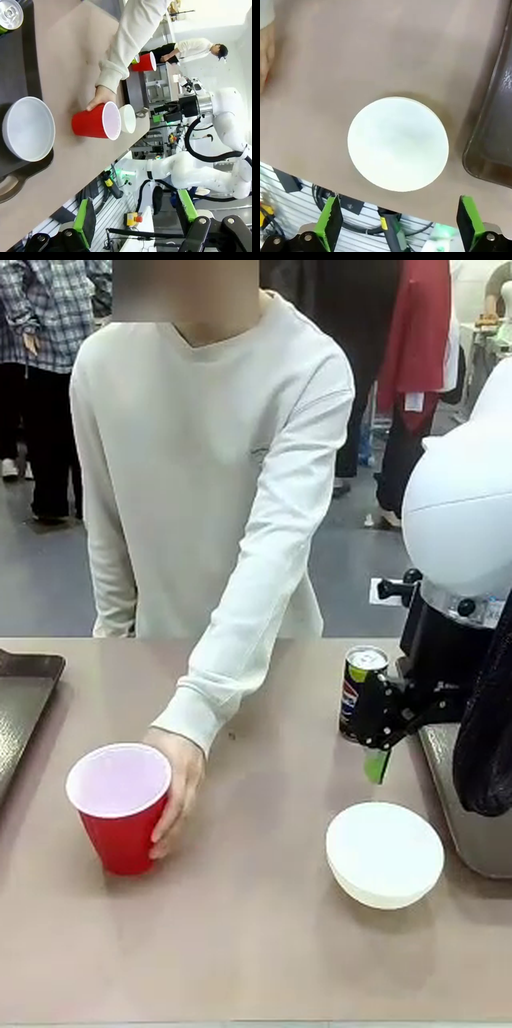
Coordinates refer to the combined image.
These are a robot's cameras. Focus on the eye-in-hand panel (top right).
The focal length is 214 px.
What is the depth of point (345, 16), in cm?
22.7
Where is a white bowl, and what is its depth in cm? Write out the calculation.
Location: (398, 143)
Edge pixels: (347, 144), (448, 144)
Span in pixels = 448 − 347 = 101 px
Real span ≈ 11.2 cm
Depth = focal length × real span ÷ span in pixels = 214 × 11.2 ÷ 101 = 23.7 cm
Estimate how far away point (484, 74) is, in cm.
22.9
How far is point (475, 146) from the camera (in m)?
0.259
